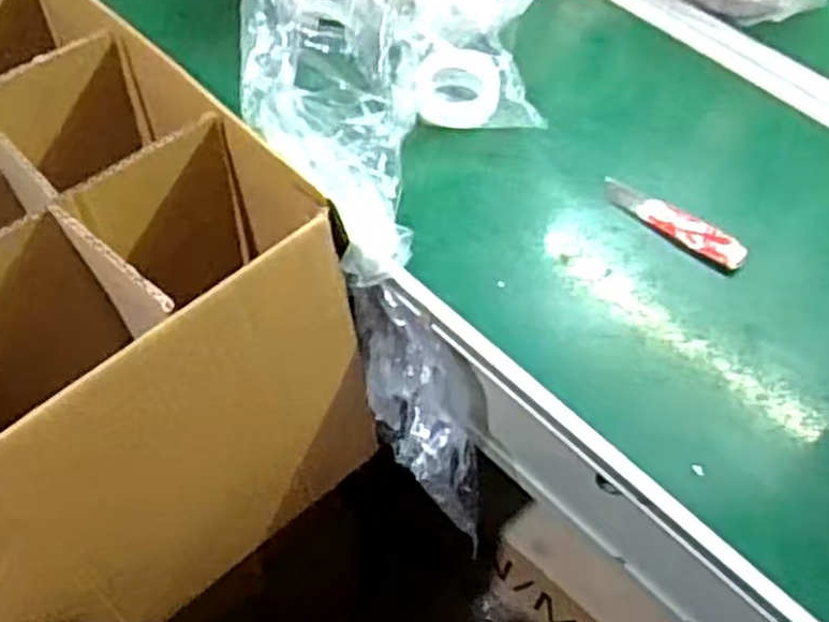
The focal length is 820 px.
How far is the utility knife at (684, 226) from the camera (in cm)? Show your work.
Edges: (604, 185), (745, 261)
Physical size across the view: about 10.9 cm
Size in the image = sqrt((745 - 604)^2 + (261 - 185)^2) = 160 px
Distance = focal length * physical size / size in the image = 820 * 10.9 / 160 = 55.9 cm
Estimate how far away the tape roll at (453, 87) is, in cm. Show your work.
Edges: (416, 87), (501, 87)
Physical size across the view: about 6.3 cm
Size in the image = 501 - 416 = 85 px
Distance = focal length * physical size / size in the image = 820 * 6.3 / 85 = 60.8 cm
